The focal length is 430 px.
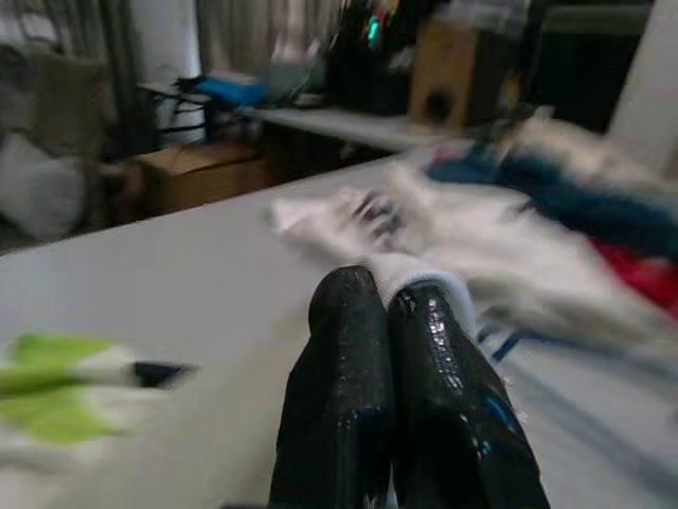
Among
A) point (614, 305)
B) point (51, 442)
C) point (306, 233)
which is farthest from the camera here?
point (306, 233)

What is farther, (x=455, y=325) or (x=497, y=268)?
(x=497, y=268)

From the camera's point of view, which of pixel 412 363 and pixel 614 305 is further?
pixel 614 305

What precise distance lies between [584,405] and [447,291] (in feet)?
1.210

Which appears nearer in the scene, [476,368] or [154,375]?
[476,368]

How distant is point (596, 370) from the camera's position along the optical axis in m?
0.421

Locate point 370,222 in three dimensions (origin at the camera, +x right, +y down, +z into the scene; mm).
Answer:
(38, -47, 599)

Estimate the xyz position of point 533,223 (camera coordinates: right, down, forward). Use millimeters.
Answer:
(250, -44, 564)

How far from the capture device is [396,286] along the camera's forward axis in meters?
0.085

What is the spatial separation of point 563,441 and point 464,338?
34.1 cm

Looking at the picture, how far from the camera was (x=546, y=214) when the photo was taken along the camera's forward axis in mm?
597

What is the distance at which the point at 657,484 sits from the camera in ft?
1.035

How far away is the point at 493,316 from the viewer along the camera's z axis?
491mm

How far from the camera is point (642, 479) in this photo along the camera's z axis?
318 millimetres

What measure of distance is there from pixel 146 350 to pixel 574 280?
44.8 cm

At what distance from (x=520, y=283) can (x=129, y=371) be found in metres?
0.396

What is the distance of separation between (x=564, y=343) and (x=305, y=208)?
1.387ft

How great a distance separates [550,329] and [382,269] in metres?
0.437

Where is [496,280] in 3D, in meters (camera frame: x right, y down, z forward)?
(0.172, 0.027, 0.483)

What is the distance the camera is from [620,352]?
44.2cm

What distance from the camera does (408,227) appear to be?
2.047ft

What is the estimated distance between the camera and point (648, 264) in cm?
49.3

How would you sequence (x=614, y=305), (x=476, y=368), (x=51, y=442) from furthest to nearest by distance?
(x=614, y=305)
(x=51, y=442)
(x=476, y=368)
